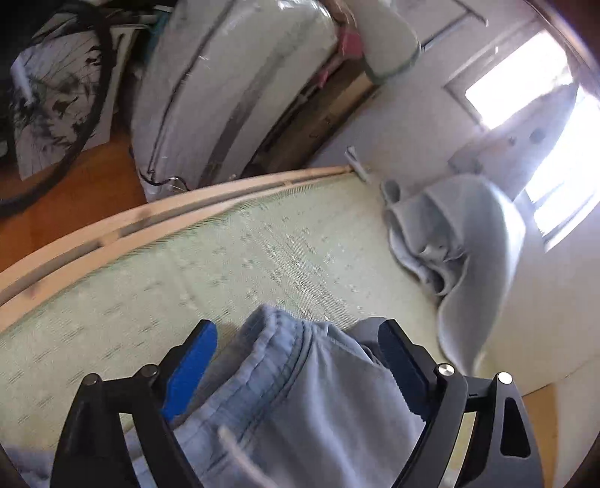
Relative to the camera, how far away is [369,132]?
0.974m

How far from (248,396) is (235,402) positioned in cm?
1.1

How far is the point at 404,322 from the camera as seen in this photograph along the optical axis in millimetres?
423

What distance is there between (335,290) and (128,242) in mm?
282

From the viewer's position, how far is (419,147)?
0.880 metres

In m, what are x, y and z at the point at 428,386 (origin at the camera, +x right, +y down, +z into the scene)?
(0.047, 0.045, 0.063)

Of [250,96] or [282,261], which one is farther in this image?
[250,96]

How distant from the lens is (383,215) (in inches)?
25.63

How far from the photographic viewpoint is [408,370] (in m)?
0.078

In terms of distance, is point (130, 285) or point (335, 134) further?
point (335, 134)

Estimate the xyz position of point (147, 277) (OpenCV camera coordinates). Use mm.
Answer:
(-139, 17, 185)

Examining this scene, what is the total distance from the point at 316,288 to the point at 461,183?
68.2cm

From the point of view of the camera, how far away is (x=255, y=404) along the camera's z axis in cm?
14.9

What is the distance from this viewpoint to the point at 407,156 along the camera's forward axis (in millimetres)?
928

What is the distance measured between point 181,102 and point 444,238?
2.777 ft

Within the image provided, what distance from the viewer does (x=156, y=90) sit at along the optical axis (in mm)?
422

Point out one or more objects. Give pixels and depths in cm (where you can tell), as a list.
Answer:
- bicycle wheel (56, 105)
- plastic-wrapped mattress (225, 86): 39.6 cm
- light blue garment (292, 394)

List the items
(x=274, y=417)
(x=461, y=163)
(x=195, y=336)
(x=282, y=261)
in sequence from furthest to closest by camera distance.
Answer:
1. (x=461, y=163)
2. (x=282, y=261)
3. (x=274, y=417)
4. (x=195, y=336)
